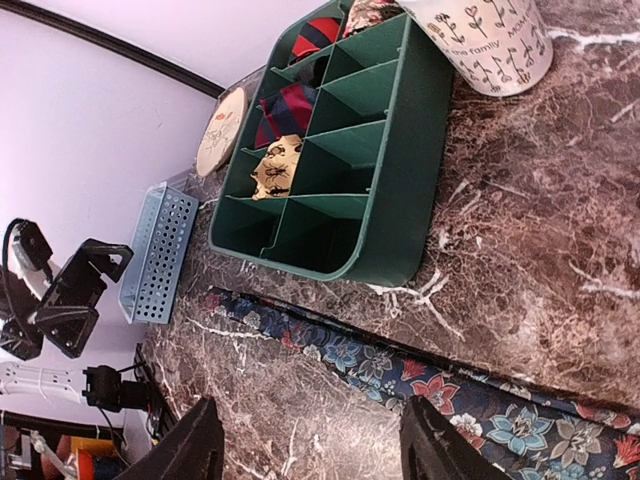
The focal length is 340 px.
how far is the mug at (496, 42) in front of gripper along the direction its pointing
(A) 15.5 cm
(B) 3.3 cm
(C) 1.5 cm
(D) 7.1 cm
(A) 15.5 cm

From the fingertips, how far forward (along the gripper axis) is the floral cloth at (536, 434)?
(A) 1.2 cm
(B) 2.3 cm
(B) 2.3 cm

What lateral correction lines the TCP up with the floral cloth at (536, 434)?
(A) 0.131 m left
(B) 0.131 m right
(B) 0.131 m right

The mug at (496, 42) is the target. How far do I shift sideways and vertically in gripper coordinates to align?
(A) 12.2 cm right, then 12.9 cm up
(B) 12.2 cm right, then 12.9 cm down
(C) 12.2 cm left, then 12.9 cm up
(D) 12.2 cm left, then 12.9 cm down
(A) 12.2 cm right, then 12.9 cm up

